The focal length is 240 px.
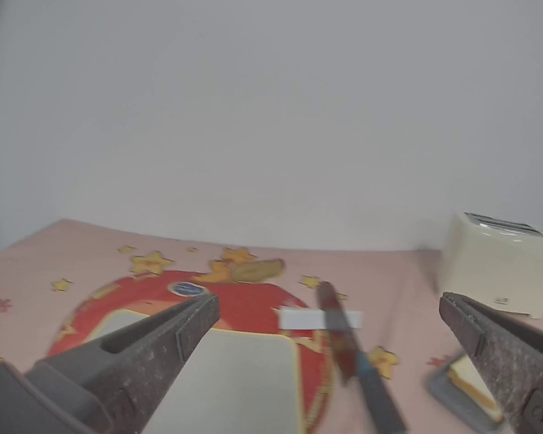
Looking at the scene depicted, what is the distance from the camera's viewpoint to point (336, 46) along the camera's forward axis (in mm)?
419

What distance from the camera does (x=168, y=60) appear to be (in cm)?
45.1

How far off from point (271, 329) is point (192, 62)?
52.9 centimetres

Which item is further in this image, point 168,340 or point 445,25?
point 445,25

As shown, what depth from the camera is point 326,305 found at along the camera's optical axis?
0.333 meters

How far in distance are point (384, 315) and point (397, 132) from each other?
1.269 ft

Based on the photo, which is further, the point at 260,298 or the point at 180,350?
the point at 260,298

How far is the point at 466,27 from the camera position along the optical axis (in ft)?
1.165

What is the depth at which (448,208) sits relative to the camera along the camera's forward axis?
19.93 inches

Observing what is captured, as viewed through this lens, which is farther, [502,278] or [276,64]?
[276,64]

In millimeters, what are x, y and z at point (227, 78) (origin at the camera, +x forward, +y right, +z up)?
(458, -104, 286)

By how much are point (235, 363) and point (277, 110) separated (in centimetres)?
44.7

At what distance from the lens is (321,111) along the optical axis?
0.465 meters

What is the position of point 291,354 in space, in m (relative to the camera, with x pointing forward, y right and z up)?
(0.285, 0.018, -0.175)

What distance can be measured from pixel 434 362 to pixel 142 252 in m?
0.557

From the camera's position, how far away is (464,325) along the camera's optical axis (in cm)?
6.7

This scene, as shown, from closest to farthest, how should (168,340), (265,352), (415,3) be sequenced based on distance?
1. (168,340)
2. (265,352)
3. (415,3)

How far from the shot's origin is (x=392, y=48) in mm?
406

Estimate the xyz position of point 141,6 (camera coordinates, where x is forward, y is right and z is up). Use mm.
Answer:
(408, -337, 470)

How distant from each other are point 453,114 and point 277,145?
44.0 centimetres

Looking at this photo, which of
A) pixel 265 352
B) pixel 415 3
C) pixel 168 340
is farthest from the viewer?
pixel 415 3

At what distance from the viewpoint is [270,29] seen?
0.417 m

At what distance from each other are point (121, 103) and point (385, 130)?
2.009 ft
